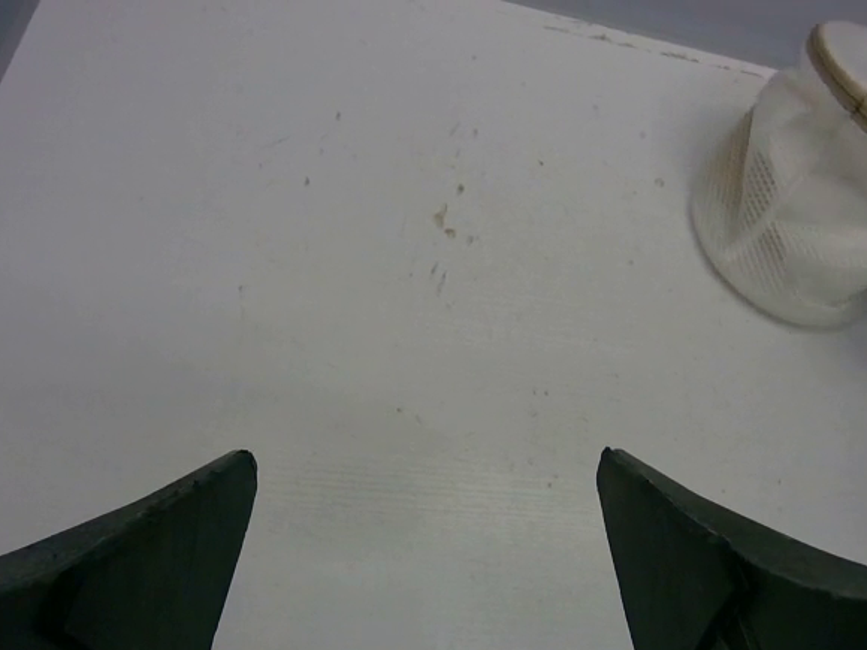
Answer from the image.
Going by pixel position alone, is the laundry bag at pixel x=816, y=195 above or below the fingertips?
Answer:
above
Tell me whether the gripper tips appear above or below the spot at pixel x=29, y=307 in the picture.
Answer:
below
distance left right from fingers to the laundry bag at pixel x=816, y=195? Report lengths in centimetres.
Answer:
25 centimetres to the right
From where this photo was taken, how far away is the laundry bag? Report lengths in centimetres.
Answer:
39 centimetres
